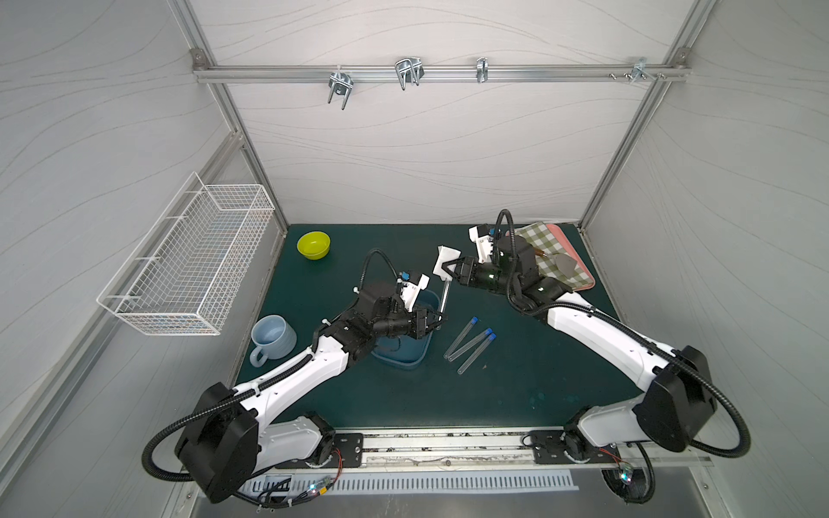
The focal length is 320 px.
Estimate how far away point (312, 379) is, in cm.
50.9
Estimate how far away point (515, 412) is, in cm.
81.4
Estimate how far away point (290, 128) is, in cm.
96.5
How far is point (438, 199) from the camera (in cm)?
118.0
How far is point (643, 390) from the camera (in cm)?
45.8
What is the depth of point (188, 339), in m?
0.753
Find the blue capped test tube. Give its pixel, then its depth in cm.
(475, 320), 96.8 cm
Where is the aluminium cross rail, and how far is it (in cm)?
(343, 75), 78.9 cm
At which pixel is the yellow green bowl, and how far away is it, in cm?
(313, 245), 113.9 cm
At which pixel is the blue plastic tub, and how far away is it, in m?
(402, 352), 0.902 m
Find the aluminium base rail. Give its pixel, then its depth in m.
(410, 450), 0.765 m
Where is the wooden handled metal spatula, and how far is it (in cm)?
(567, 263), 110.4 cm
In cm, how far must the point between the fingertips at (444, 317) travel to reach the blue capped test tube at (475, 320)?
24.4
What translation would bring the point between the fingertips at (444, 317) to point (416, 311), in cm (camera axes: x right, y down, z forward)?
-6.7, -3.1, -8.5
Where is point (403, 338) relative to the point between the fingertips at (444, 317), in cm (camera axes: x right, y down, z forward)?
-9.4, 3.3, -6.0
